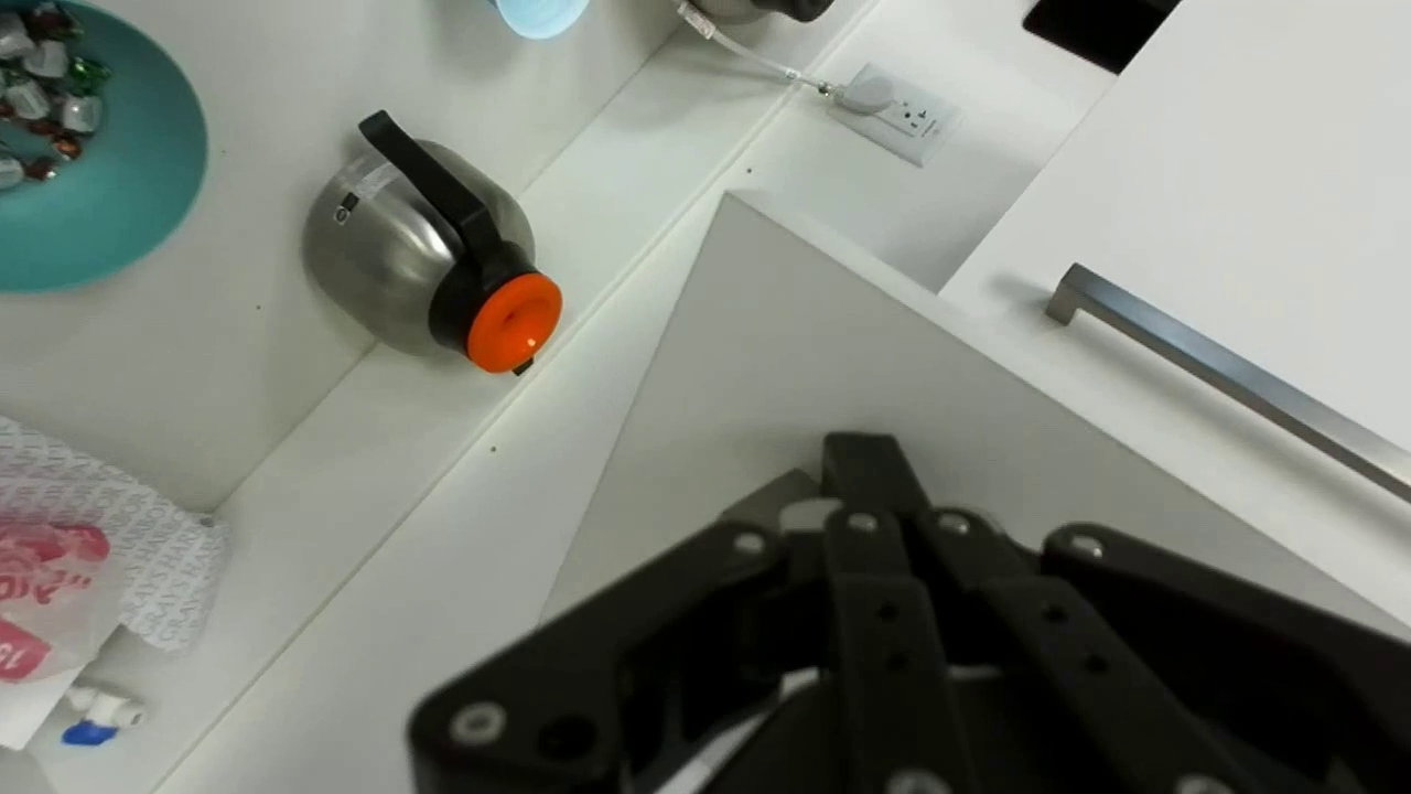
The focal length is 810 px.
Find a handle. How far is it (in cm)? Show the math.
Position in the image: (438, 185)
Opposite edges: (377, 113), (492, 252)
Size in pixels = √((492 - 377)² + (252 - 113)²) = 180 px
True size ≈ 13.0 cm
Depth = focal length × true size / size in pixels = 810 × 13.0 / 180 = 58.5 cm
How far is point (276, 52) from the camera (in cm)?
54.8
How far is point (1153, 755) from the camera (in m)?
0.073
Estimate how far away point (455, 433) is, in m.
0.760
